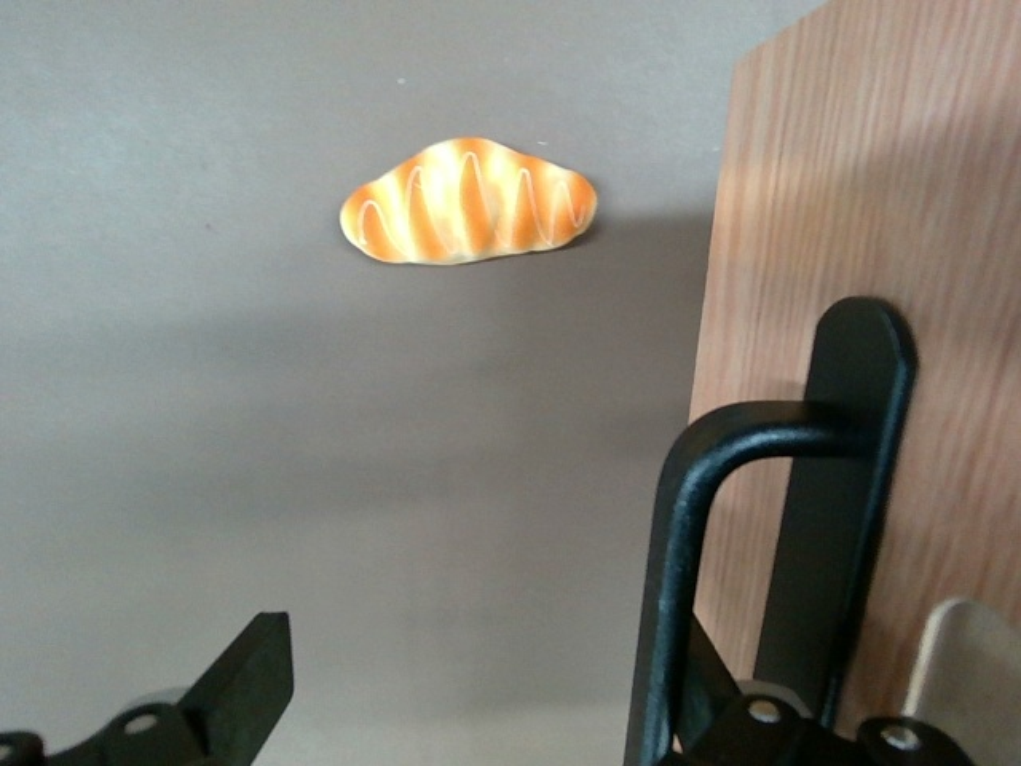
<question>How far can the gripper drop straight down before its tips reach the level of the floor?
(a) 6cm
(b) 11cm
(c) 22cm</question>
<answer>(c) 22cm</answer>
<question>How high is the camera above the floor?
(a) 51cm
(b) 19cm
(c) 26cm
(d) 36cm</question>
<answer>(d) 36cm</answer>
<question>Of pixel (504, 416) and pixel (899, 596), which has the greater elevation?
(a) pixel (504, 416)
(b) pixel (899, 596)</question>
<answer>(b) pixel (899, 596)</answer>
